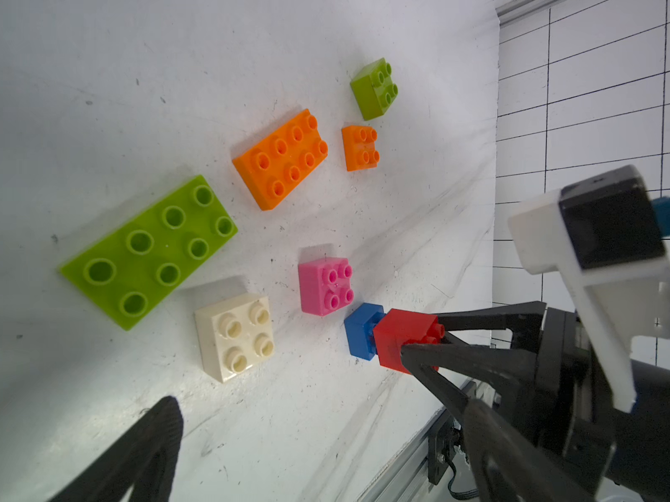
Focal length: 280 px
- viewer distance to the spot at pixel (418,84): 0.33 m
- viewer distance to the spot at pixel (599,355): 0.13 m
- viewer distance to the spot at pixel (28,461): 0.09 m
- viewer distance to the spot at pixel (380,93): 0.23 m
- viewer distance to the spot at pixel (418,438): 0.36 m
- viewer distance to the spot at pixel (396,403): 0.31 m
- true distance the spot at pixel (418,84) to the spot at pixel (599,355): 0.30 m
